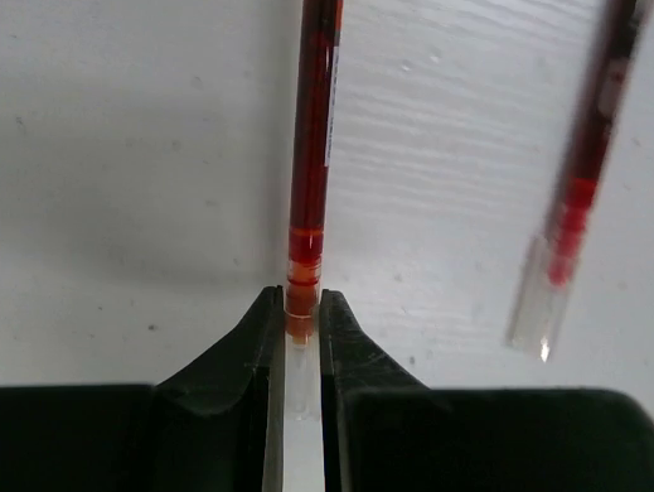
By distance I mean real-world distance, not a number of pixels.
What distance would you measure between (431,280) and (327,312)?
2.50 inches

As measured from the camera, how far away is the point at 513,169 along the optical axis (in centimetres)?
16.1

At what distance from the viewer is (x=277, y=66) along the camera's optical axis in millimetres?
142

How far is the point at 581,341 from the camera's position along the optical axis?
0.188 metres

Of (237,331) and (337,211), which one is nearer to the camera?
(237,331)

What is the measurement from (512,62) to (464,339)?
9.6 centimetres

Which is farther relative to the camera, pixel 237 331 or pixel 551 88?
pixel 551 88

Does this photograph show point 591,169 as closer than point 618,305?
Yes

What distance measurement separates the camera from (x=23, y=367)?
0.166 meters

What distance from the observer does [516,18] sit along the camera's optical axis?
0.144 meters

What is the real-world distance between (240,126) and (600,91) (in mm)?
111

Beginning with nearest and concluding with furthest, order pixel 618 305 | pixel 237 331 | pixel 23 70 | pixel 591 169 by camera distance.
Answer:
pixel 237 331, pixel 23 70, pixel 591 169, pixel 618 305

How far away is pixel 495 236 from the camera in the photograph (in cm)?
16.9

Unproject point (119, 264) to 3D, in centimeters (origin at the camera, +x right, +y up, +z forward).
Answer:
(-6.7, -0.6, 15.7)

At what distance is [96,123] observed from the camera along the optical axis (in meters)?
0.142

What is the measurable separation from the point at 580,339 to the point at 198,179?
0.152 m

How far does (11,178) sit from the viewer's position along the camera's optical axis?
0.474 feet

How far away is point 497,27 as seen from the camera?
0.475 feet

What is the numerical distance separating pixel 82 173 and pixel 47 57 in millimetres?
33

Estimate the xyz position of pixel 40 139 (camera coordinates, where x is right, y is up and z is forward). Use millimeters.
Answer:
(-83, 31, 142)

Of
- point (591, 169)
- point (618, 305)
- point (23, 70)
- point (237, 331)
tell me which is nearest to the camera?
point (237, 331)

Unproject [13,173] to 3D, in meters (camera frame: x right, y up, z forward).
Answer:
(-0.093, 0.021, 0.144)

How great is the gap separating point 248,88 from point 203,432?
0.118 m
